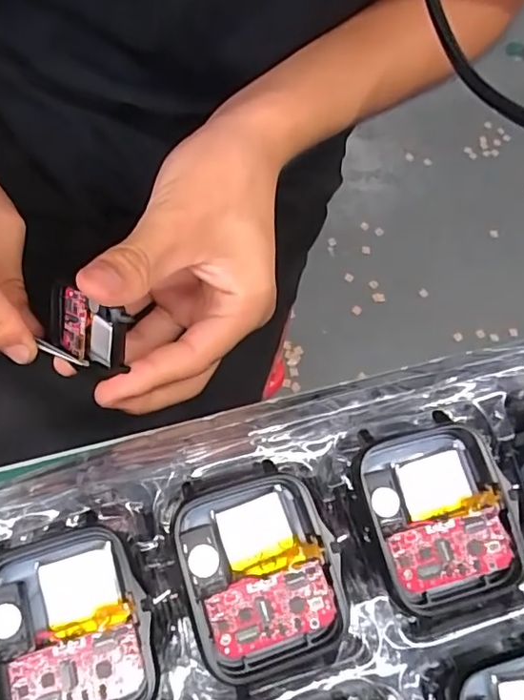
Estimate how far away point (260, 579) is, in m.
0.130
